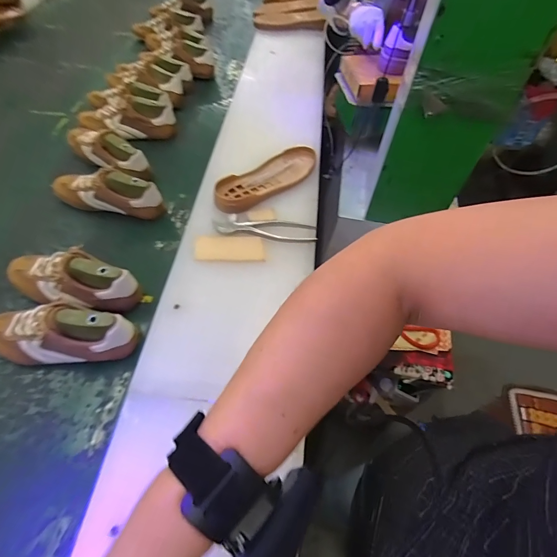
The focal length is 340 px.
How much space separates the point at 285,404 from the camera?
7.33 inches

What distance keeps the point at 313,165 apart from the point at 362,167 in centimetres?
22.5

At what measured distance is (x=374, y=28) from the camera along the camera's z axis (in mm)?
822

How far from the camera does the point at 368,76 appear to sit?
86.5 cm

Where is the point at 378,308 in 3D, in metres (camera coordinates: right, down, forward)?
(0.060, 0.018, 0.205)

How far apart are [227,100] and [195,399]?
0.913 metres

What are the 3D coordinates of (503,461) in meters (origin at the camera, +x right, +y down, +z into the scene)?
(0.210, 0.172, 0.320)

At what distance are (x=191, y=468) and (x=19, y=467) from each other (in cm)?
44.7

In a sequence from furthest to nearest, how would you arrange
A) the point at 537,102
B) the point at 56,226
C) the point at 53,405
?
the point at 56,226 > the point at 537,102 > the point at 53,405

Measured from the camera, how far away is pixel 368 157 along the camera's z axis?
956 millimetres

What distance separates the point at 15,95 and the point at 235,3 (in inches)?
42.82

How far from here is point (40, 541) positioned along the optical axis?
410 mm

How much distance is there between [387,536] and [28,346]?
0.543 metres

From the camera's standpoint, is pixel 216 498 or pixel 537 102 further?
pixel 537 102

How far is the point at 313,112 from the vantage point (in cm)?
92.3

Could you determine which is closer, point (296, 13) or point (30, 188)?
point (30, 188)

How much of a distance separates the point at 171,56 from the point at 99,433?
1.052m

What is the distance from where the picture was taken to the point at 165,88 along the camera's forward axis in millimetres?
946

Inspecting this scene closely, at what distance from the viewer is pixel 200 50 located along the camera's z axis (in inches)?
42.24

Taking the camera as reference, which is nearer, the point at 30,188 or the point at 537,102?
the point at 537,102

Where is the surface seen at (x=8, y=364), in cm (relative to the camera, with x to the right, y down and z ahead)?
(-42.5, 13.5, 53.9)

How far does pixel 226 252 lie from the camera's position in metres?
0.618

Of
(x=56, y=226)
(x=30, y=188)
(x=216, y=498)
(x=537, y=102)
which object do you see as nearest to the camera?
(x=216, y=498)
